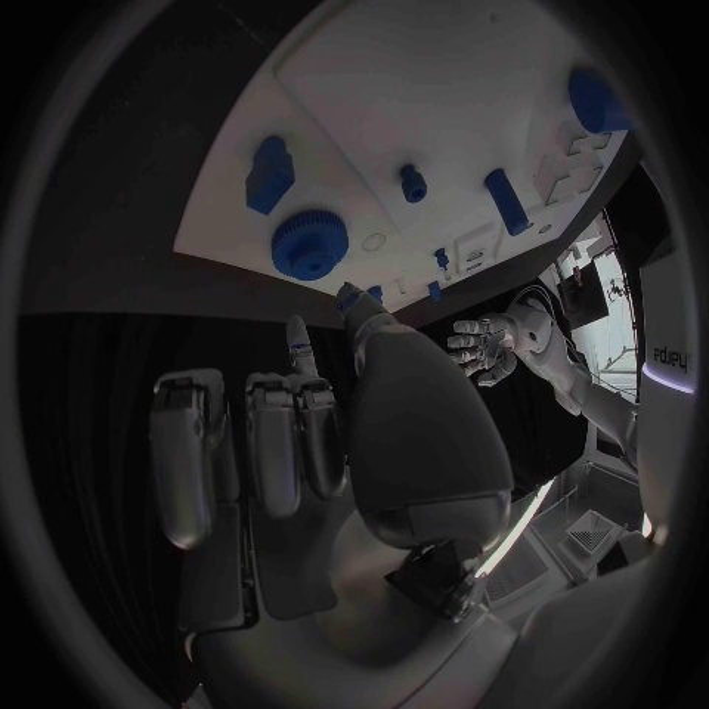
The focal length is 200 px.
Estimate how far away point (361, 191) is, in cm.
11.4
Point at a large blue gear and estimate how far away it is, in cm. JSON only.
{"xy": [309, 244], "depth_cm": 12.6}
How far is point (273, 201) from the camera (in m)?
0.075
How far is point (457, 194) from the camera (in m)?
0.112
